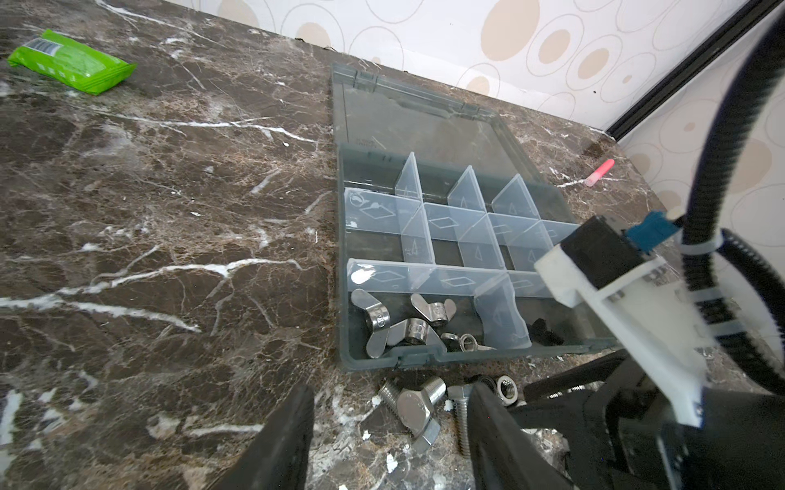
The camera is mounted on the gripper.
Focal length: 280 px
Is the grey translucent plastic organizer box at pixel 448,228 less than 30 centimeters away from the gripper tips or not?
Yes.
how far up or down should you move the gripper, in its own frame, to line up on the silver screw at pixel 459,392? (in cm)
down 11
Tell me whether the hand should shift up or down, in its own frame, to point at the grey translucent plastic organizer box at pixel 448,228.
down
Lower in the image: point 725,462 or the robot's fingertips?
Point 725,462.
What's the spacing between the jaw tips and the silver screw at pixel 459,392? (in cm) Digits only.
15
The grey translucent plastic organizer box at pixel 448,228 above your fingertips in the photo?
Yes.
